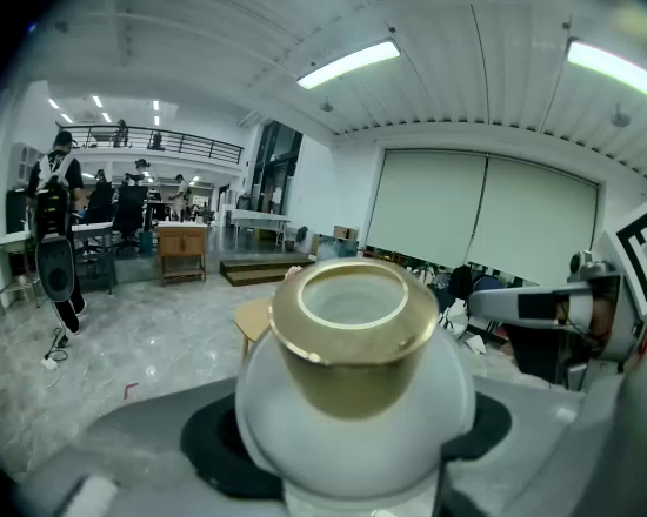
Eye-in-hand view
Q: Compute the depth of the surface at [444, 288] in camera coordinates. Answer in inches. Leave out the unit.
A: 79.4
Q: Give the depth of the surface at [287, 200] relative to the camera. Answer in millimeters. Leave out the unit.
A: 4919
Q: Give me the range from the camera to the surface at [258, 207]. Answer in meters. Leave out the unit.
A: 5.984
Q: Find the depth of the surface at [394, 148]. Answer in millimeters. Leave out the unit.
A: 2627
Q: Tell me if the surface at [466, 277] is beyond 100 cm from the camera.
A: Yes
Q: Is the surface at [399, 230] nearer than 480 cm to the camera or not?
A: Yes
